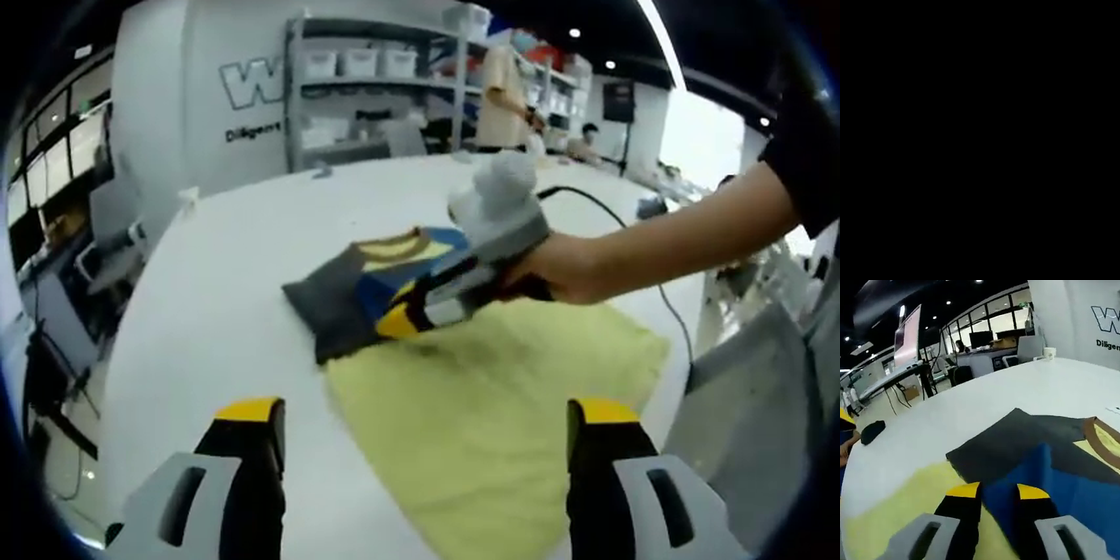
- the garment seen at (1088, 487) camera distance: 8.9 cm
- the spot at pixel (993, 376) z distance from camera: 49.5 cm
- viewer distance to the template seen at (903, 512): 11.1 cm
